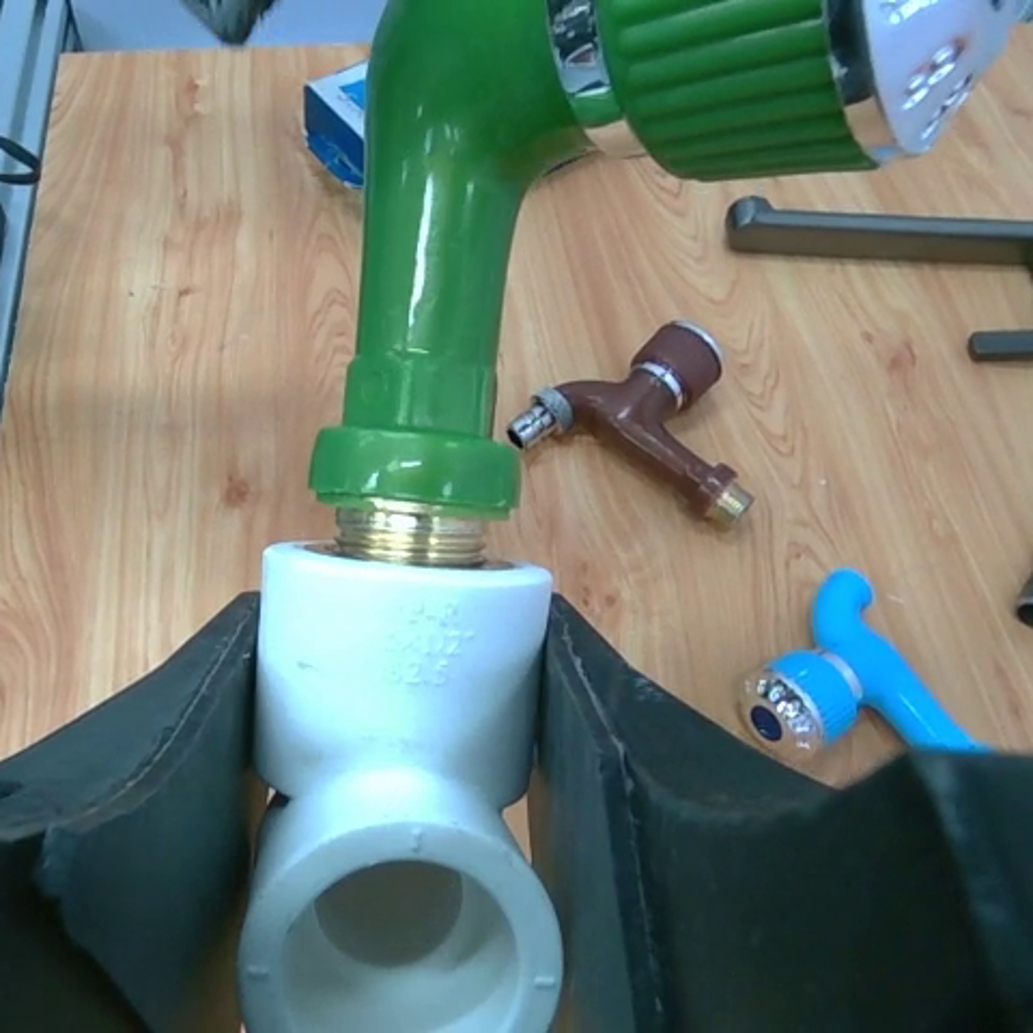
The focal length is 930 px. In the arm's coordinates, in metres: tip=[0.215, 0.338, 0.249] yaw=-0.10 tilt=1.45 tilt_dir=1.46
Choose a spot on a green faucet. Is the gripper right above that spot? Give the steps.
Green faucet: pixel (737, 87)
Spot straight below the gripper: (358, 622)
Error right in the image ~ 0.034 m
Error up in the image ~ 0.015 m
Image right, in the arm's axes = (cos(yaw), sin(yaw)) = (cos(-0.10), sin(-0.10)) = (0.995, -0.100)
Image up, in the arm's axes = (-sin(yaw), cos(yaw)) = (0.100, 0.995)
Move = error right * image right + error up * image up = 0.034 * (0.995, -0.100) + 0.015 * (0.100, 0.995) = (0.035, 0.012) m
Goal = tip + move = (0.215, 0.338) + (0.035, 0.012) = (0.250, 0.350) m
Distance to move = sqrt(0.035**2 + 0.012**2) = 0.037 m
Lined up (within 0.02 m)? 0.037 >= 0.02, so no
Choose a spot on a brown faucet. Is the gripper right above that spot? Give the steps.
Brown faucet: pixel (623, 409)
Spot straight below the gripper: (358, 622)
Error right in the image ~ 0.123 m
Error up in the image ~ 0.209 m
Image right, in the arm's axes = (cos(yaw), sin(yaw)) = (cos(-0.10), sin(-0.10)) = (0.995, -0.100)
Image up, in the arm's axes = (-sin(yaw), cos(yaw)) = (0.100, 0.995)
Move = error right * image right + error up * image up = 0.123 * (0.995, -0.100) + 0.209 * (0.100, 0.995) = (0.143, 0.196) m
Goal = tip + move = (0.215, 0.338) + (0.143, 0.196) = (0.358, 0.534) m
Distance to move = sqrt(0.143**2 + 0.196**2) = 0.243 m
Lined up (within 0.02 m)? 0.243 >= 0.02, so no
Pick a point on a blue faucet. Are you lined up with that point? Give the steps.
Blue faucet: pixel (805, 694)
Spot straight below the gripper: (358, 622)
Error right in the image ~ 0.171 m
Error up in the image ~ 0.065 m (measured parallel to the ground, though from here the point appears below the landing spot)
Image right, in the arm's axes = (cos(yaw), sin(yaw)) = (cos(-0.10), sin(-0.10)) = (0.995, -0.100)
Image up, in the arm's axes = (-sin(yaw), cos(yaw)) = (0.100, 0.995)
Move = error right * image right + error up * image up = 0.171 * (0.995, -0.100) + 0.065 * (0.100, 0.995) = (0.177, 0.048) m
Goal = tip + move = (0.215, 0.338) + (0.177, 0.048) = (0.392, 0.386) m
Distance to move = sqrt(0.177**2 + 0.048**2) = 0.183 m
Lined up (within 0.02 m)? 0.183 >= 0.02, so no
